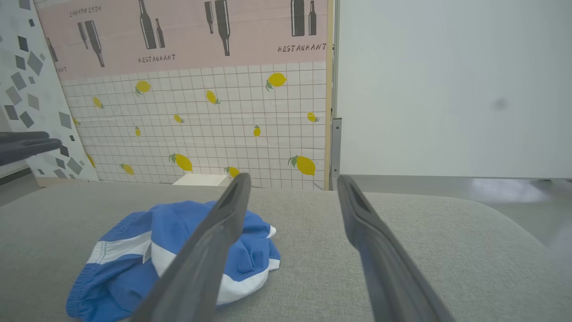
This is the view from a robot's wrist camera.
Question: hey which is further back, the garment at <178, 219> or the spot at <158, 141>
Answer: the spot at <158, 141>

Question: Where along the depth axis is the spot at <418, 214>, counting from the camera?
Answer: roughly 37 centimeters

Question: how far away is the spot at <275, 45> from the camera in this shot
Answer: roughly 81 centimeters

